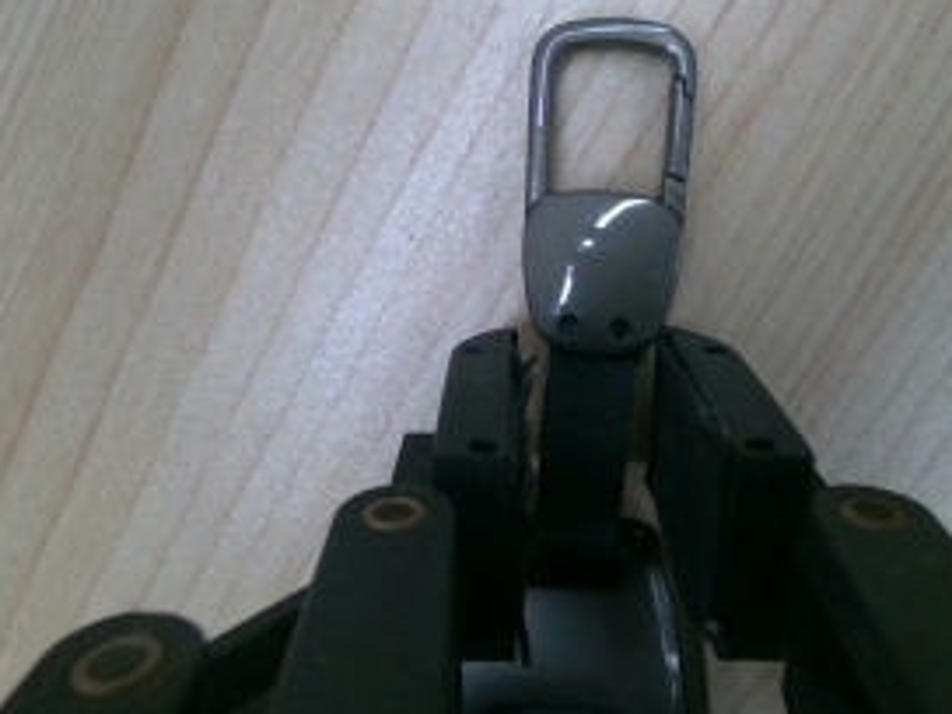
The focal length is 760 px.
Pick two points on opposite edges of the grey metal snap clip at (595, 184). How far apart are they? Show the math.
Real size ≈ 2.1 cm
Edge pixels: (526, 182), (684, 188)
Apparent size = √((684 − 526)² + (188 − 182)²) = 158 px
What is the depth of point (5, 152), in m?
0.11
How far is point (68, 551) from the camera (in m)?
0.13
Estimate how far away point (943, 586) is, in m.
0.06
